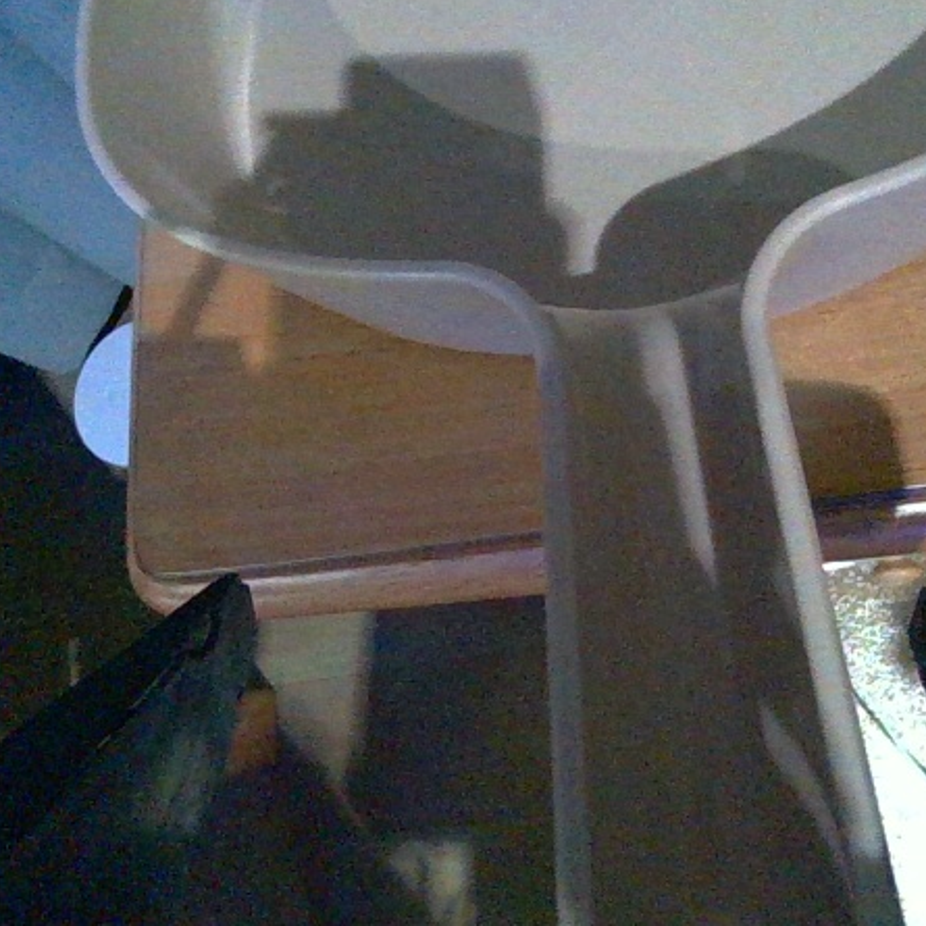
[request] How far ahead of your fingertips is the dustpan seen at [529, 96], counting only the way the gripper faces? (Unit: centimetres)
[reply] 14.1 centimetres from the fingertips.
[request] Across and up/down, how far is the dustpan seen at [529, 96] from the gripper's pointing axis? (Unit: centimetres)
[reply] Move the gripper 0.3 centimetres left and 4.0 centimetres up.
